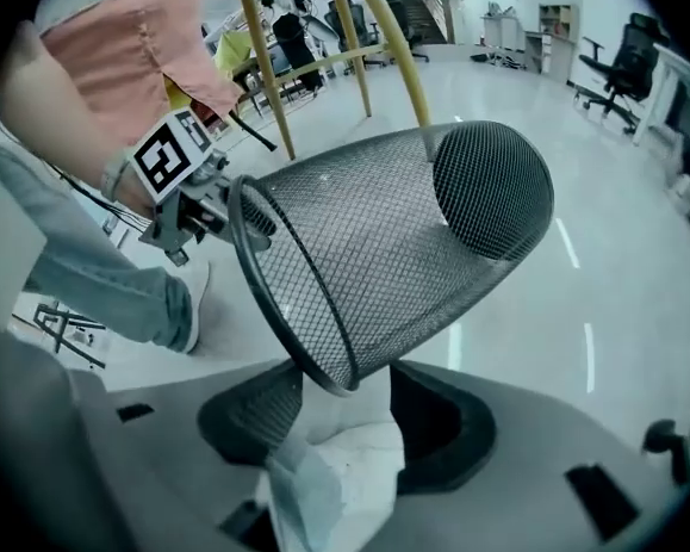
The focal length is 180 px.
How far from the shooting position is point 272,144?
728mm

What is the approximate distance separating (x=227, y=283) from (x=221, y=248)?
0.520 feet

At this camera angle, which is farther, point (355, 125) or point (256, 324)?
point (355, 125)

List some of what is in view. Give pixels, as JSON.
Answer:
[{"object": "wastebasket", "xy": [391, 246]}]

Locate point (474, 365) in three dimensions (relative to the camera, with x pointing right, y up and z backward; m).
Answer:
(0.176, -0.122, -0.200)

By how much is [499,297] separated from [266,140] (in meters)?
1.029

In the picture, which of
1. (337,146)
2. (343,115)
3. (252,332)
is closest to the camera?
(252,332)

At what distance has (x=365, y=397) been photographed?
233 mm

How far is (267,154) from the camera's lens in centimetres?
77.3

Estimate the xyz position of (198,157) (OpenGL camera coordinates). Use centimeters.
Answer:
(-14.9, 11.9, -13.4)

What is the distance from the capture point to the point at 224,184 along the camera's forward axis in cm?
19.9

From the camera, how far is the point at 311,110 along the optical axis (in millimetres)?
994

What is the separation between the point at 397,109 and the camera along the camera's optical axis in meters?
0.614

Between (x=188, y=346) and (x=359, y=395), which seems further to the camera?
(x=188, y=346)

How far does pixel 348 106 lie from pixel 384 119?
416mm

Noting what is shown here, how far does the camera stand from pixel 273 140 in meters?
0.872

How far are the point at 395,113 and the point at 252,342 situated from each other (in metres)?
0.944

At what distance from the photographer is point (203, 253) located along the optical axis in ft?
1.805
